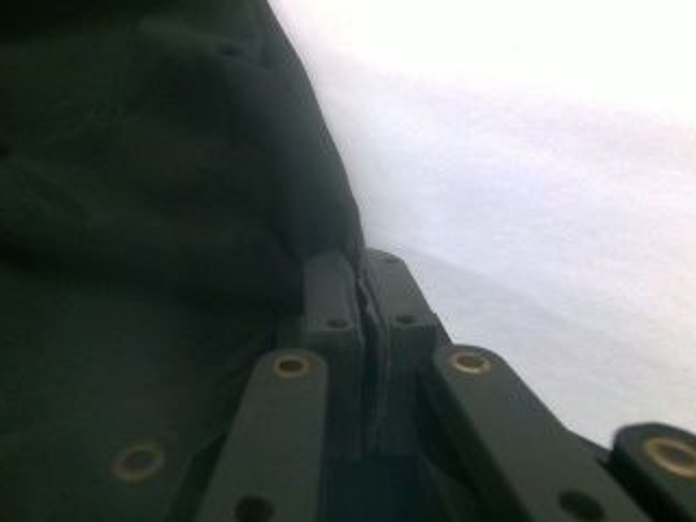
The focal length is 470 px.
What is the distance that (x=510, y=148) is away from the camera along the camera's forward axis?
0.445 feet

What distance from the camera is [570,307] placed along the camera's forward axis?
0.118 metres

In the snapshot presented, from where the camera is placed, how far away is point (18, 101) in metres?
0.153

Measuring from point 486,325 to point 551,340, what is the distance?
0.049 ft

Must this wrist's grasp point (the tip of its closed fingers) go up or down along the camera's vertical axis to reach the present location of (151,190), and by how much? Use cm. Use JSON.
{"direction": "up", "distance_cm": 2.6}

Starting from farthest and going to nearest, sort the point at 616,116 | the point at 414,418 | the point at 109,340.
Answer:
the point at 616,116
the point at 109,340
the point at 414,418

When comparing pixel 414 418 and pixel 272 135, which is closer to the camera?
pixel 414 418

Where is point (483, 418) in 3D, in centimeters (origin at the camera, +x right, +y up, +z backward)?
(1.6, -1.9, -5.9)

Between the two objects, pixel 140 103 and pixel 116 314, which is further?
pixel 140 103

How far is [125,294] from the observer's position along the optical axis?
0.112 meters

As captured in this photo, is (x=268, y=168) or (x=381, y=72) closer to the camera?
(x=268, y=168)

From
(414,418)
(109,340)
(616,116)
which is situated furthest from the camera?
(616,116)

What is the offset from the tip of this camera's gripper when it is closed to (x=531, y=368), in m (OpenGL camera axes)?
(0.044, -0.019, -0.002)

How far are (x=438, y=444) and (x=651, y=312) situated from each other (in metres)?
0.075

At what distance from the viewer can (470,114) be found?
0.465ft

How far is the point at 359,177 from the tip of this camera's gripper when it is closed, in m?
0.041

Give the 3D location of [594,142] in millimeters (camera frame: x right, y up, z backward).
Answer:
(67, 32, -134)

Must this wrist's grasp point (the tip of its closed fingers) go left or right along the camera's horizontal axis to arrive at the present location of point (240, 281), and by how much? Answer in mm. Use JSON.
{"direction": "left", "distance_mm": 24}

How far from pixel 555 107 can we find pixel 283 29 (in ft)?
0.306

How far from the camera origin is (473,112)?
0.142 meters

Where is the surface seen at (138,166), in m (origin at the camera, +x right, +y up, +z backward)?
(-0.060, 0.027, -0.131)

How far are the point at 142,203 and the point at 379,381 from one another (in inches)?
3.24

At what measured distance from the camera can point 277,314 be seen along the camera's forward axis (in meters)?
0.109

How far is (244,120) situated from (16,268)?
73 millimetres

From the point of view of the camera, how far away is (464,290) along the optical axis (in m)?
0.123

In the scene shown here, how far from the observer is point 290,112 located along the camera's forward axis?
12.7cm

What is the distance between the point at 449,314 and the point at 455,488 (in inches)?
2.45
